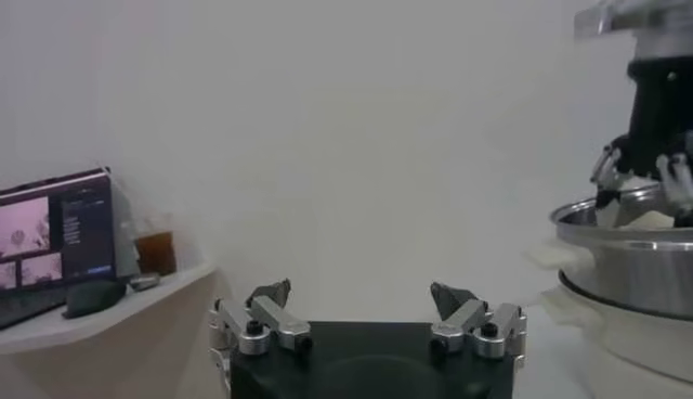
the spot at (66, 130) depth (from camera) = 76.1 cm
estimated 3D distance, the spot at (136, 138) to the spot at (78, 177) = 15.0 cm
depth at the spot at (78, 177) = 75.0 cm
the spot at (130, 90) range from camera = 74.2 cm
